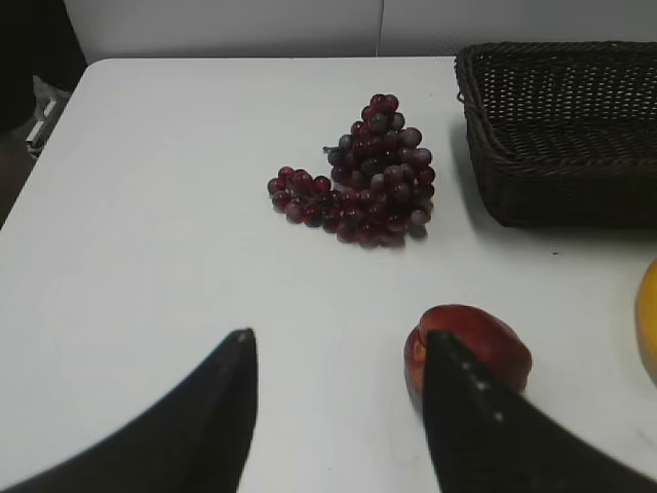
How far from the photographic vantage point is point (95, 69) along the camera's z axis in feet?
2.139

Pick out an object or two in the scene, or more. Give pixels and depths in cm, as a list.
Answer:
- basket (561, 129): 54.8 cm
- tabletop (154, 226): 47.8 cm

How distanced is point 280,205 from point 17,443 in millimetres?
275

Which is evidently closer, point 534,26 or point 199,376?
point 199,376

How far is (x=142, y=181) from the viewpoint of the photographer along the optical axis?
518mm

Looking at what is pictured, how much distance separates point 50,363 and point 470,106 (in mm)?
402

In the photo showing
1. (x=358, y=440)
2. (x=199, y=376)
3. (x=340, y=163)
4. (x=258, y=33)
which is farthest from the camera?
(x=258, y=33)

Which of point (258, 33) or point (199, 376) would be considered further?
point (258, 33)

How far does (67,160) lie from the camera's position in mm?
538

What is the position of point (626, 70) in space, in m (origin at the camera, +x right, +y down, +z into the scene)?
(0.296, -0.162, 0.509)

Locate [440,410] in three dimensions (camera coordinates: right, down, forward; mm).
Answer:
(22, 37, 104)

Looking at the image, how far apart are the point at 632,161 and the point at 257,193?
0.331 m

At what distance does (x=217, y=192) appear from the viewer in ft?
1.665

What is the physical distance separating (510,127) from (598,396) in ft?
0.965

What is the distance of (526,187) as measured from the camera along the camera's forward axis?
42.1 cm

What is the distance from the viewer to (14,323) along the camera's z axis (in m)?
0.411

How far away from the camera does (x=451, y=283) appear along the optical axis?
0.434 m

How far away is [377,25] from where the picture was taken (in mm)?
673
